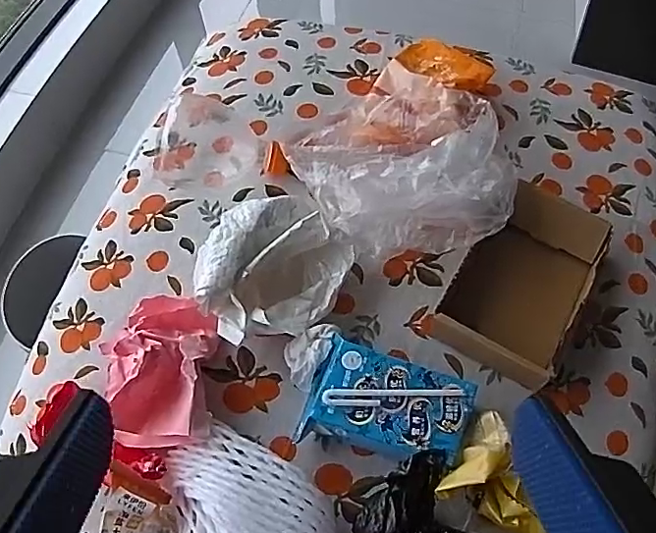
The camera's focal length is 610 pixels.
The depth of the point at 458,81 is 57 cm.
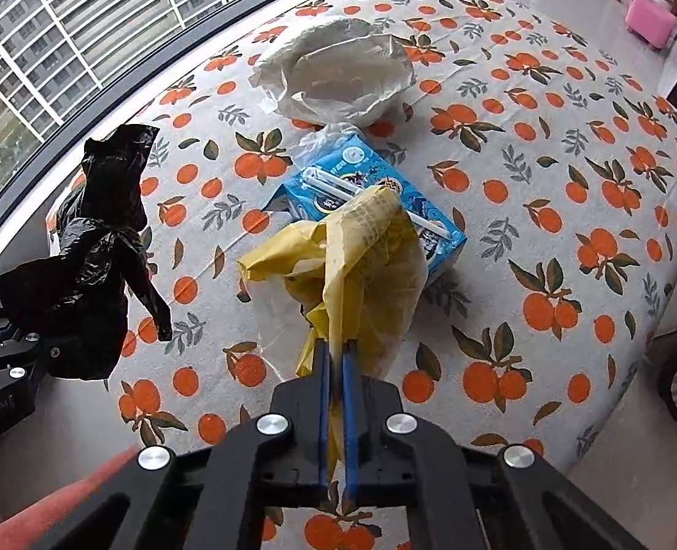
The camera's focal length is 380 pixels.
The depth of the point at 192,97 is 35 cm.
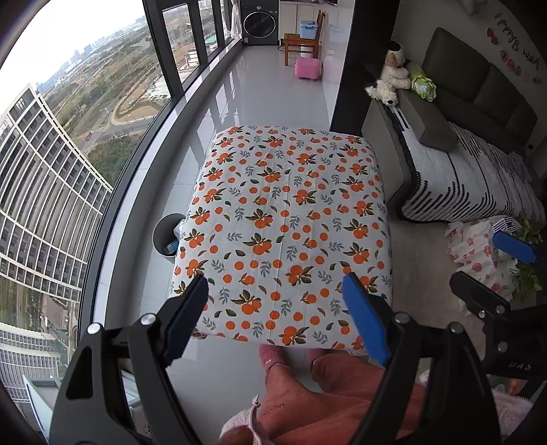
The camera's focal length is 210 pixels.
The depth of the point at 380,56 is 90 cm.
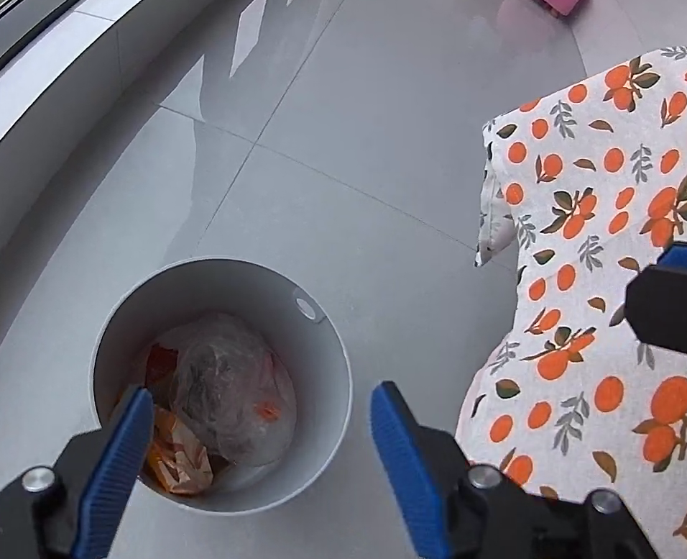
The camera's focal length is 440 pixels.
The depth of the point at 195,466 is 44 cm.
